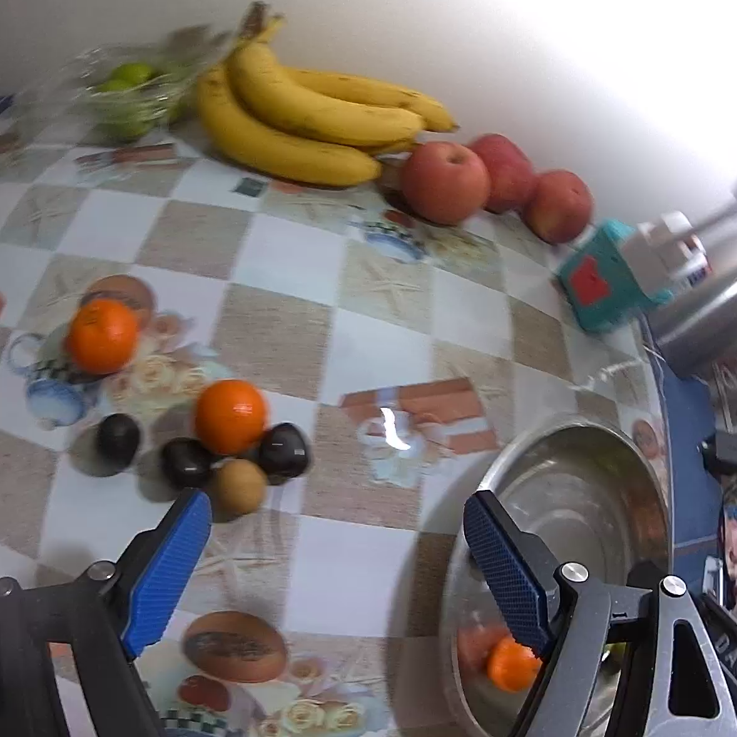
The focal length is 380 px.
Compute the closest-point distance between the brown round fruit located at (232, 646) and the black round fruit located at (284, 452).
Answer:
0.071 metres
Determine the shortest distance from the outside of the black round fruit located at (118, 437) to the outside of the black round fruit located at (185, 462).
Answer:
0.012 metres
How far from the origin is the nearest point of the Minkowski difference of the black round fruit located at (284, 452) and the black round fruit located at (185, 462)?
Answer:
0.021 metres
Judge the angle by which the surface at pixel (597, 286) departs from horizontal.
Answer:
88 degrees
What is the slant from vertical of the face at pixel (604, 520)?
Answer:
84 degrees
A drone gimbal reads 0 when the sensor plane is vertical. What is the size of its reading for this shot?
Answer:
60 degrees
